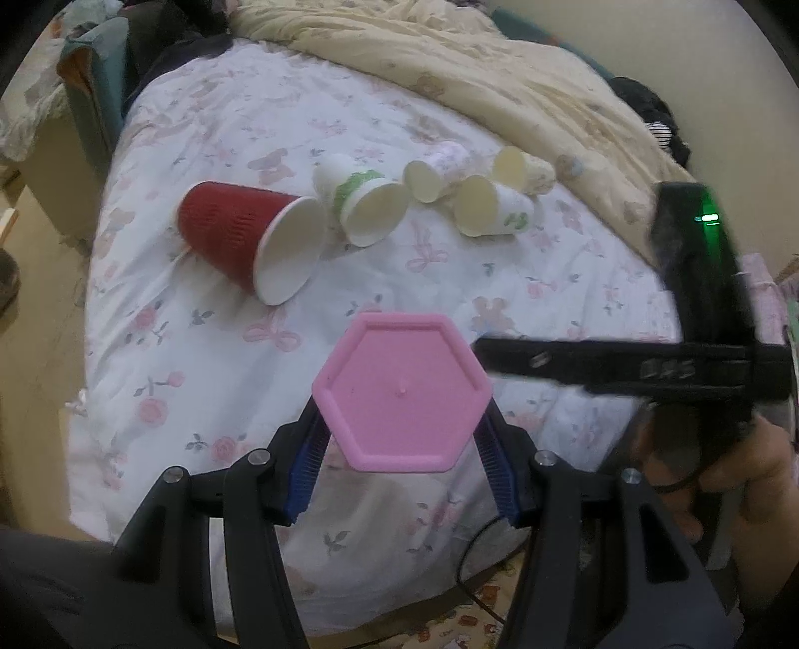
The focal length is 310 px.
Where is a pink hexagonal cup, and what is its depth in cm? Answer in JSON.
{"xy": [400, 393], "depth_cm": 8.3}
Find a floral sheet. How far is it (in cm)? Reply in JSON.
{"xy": [195, 373], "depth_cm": 18.6}
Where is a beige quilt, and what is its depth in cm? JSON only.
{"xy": [531, 93], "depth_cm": 49.0}
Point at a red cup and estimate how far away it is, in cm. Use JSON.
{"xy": [264, 237], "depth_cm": 17.5}
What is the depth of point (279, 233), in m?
0.19
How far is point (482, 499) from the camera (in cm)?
19.9
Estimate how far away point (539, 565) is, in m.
0.04
